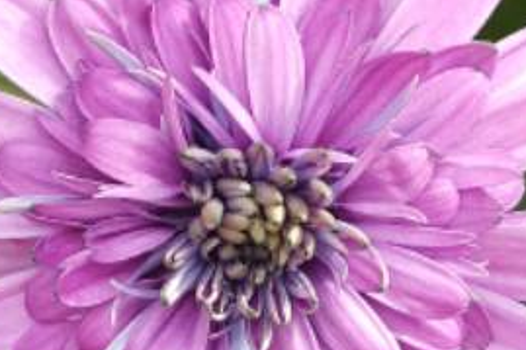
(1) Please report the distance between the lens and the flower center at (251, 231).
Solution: 235mm
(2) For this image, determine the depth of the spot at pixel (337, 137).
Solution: 234mm
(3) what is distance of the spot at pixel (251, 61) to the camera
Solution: 227mm
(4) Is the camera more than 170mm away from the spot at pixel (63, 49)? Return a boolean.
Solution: true
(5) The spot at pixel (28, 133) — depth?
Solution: 233mm
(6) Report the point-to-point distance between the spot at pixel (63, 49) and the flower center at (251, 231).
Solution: 19mm
